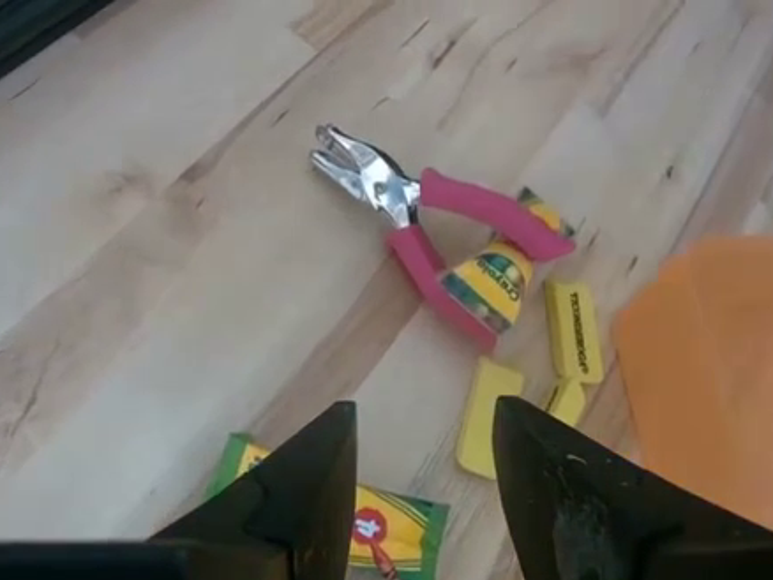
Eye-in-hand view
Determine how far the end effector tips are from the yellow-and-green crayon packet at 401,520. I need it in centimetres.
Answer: 13.5
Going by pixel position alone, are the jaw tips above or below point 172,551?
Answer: above
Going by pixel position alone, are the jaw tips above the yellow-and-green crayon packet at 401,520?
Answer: yes
